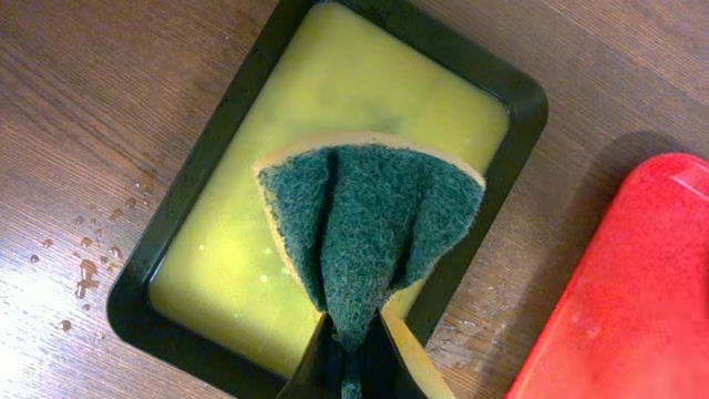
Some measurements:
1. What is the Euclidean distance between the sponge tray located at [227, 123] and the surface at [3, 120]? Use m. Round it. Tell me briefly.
Looks like 0.16 m.
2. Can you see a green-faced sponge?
Yes
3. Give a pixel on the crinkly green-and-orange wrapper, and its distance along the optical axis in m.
I don't see any crinkly green-and-orange wrapper in this image.
